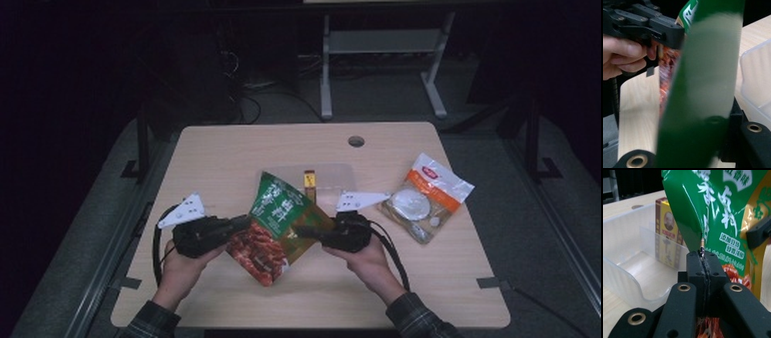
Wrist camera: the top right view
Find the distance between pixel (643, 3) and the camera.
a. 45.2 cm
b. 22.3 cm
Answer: b.
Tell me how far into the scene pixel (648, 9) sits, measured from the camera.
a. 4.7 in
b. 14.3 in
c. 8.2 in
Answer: c.
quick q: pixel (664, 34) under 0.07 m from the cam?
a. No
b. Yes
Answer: a.
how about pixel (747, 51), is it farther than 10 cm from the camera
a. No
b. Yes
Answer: b.
